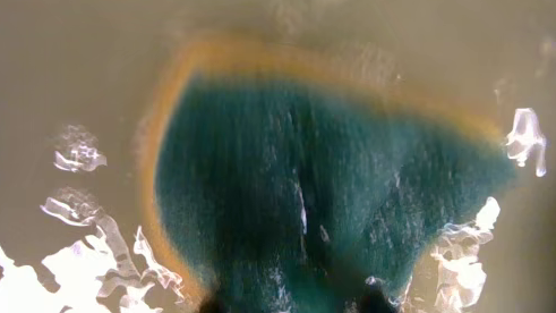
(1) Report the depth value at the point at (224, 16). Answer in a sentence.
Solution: Looking through the camera, the point at (224, 16) is about 3.3 inches away.
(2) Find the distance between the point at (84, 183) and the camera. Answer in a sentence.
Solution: From the viewpoint of this photo, the point at (84, 183) is 3.7 inches away.
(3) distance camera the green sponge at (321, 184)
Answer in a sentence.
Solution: The range from the camera to the green sponge at (321, 184) is 3.3 inches.
